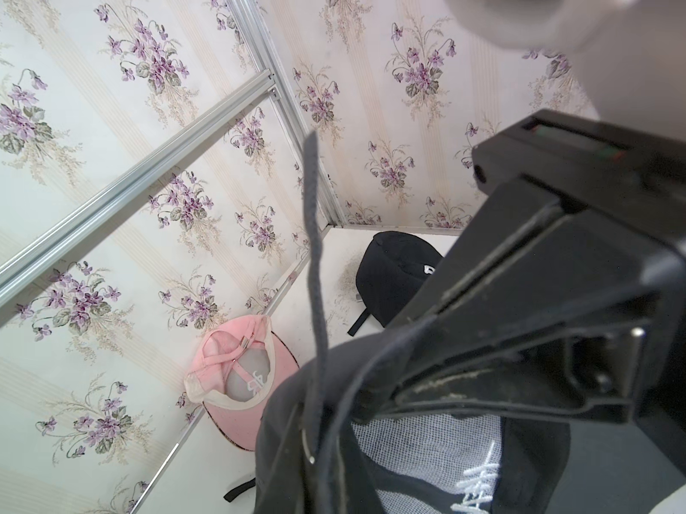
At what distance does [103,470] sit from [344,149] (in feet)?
2.514

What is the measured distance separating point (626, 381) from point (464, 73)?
55.6 cm

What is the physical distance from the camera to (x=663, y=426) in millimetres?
85

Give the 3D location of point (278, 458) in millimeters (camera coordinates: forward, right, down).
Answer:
(70, -16, 46)

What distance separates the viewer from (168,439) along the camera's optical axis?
55.0 cm

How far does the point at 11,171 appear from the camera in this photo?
349mm

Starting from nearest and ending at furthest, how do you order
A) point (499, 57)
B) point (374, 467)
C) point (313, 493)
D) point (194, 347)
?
point (313, 493) < point (374, 467) < point (499, 57) < point (194, 347)

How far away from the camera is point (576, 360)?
0.284ft

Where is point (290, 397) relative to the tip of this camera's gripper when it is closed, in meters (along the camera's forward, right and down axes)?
(0.008, -0.012, -0.002)

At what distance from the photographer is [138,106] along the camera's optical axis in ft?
1.508

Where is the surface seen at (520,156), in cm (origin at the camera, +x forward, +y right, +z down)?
(9.6, 5.6, -3.0)

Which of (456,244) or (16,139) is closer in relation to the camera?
(456,244)

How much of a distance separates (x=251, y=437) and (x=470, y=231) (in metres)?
0.498

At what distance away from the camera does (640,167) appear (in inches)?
2.93

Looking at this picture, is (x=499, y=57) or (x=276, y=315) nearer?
(x=499, y=57)

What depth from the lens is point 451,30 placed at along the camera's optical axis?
1.564 ft

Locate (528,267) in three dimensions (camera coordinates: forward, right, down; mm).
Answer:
(74, 45, 2)

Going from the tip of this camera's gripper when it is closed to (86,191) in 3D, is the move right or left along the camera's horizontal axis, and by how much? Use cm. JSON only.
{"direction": "left", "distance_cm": 39.0}

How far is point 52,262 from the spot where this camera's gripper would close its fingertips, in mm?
464

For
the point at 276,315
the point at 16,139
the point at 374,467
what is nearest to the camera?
the point at 374,467

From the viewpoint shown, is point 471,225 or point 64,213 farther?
point 64,213

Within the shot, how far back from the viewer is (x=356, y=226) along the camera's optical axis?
2.894ft

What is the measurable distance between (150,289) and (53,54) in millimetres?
354

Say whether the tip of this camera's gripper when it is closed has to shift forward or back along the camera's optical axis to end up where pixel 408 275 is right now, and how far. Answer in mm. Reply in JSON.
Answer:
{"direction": "forward", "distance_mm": 394}

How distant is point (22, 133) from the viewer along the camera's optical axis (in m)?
0.353

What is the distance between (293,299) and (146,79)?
493 millimetres

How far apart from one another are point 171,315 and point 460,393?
589mm
